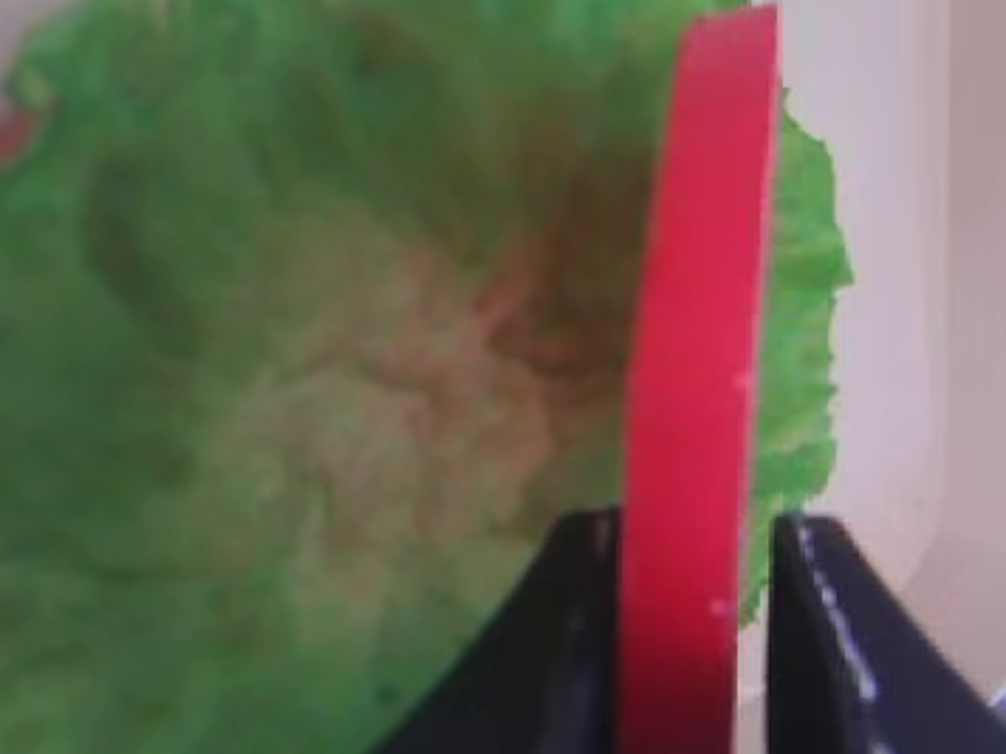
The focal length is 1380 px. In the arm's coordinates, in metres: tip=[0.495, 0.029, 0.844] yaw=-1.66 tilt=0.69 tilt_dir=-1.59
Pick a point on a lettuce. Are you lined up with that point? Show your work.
Lettuce: at (272, 456)
Going straight down, the gripper lands at: (444, 404)
Offset right in the image: about -0.019 m
Offset up in the image: about -0.001 m
Image right, in the arm's axes = (cos(yaw), sin(yaw)) = (cos(-1.66), sin(-1.66)) = (-0.089, -0.996)
Image up, in the arm's axes = (-sin(yaw), cos(yaw)) = (0.996, -0.089)
Move = offset right * image right + offset up * image up = -0.019 * (-0.089, -0.996) + (-0.001) * (0.996, -0.089) = (0.001, 0.019) m
Target = tip + move = (0.495, 0.029) + (0.001, 0.019) = (0.496, 0.048) m
Distance to move = sqrt(0.001^2 + 0.019^2) = 0.019 m
Lined up (within 0.02 m)? 0.019 < 0.02, so yes
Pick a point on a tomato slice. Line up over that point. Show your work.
Tomato slice: at (699, 487)
Going straight down, the gripper lands at: (444, 404)
Offset right in the image: about -0.017 m (as if seen from straight overhead; perspective puts the point's pixel right of the landing spot)
Offset up in the image: about 0.022 m (as if seen from straight overhead; perspective puts the point's pixel below the landing spot)
Image right, in the arm's axes = (cos(yaw), sin(yaw)) = (cos(-1.66), sin(-1.66)) = (-0.089, -0.996)
Image up, in the arm's axes = (-sin(yaw), cos(yaw)) = (0.996, -0.089)
Move = offset right * image right + offset up * image up = -0.017 * (-0.089, -0.996) + 0.022 * (0.996, -0.089) = (0.023, 0.015) m
Target = tip + move = (0.495, 0.029) + (0.023, 0.015) = (0.518, 0.044) m
Distance to move = sqrt(0.023^2 + 0.015^2) = 0.027 m
Lined up already (within 0.02 m)? 0.027 >= 0.02, so no
